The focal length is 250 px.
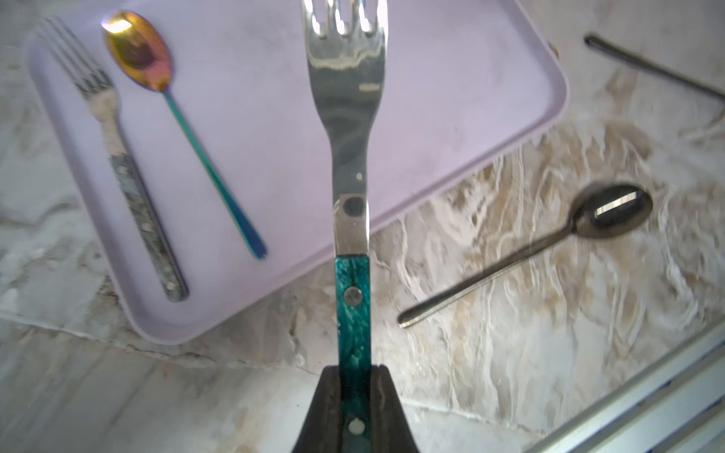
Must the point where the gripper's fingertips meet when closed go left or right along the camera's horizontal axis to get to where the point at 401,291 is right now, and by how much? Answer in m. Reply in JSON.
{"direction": "right", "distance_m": 0.032}

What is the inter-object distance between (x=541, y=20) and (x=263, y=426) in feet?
1.278

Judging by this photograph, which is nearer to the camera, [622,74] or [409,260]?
[409,260]

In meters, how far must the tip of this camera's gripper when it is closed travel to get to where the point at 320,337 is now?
0.103

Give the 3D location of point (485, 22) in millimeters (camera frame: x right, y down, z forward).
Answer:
(111, -173, 222)

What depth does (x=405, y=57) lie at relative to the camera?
0.216m

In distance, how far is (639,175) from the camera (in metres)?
0.215

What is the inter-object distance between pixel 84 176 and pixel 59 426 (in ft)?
0.558

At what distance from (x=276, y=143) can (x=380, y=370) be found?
17.6 centimetres

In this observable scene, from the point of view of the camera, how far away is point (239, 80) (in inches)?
8.20

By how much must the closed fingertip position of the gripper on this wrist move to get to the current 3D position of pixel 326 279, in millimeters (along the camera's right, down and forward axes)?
(-26, -16, 100)

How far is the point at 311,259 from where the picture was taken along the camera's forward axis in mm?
193

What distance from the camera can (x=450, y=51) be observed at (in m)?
0.218

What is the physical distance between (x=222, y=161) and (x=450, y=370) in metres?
0.232

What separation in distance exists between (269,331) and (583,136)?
0.299 metres

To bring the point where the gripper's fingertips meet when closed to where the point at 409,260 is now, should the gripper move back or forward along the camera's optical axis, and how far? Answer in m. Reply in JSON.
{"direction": "forward", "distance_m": 0.104}

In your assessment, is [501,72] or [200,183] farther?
[501,72]

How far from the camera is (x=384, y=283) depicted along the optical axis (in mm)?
197

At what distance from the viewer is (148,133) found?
20.1 cm

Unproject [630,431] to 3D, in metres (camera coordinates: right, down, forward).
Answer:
(0.203, 0.140, 0.189)

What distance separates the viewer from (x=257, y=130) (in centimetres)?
20.4

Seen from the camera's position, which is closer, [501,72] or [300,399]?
[300,399]

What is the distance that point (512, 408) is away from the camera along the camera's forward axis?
190 millimetres

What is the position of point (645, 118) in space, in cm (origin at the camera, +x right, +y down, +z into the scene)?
(24.9, -9.3, 22.0)

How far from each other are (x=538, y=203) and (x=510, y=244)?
1.61 inches
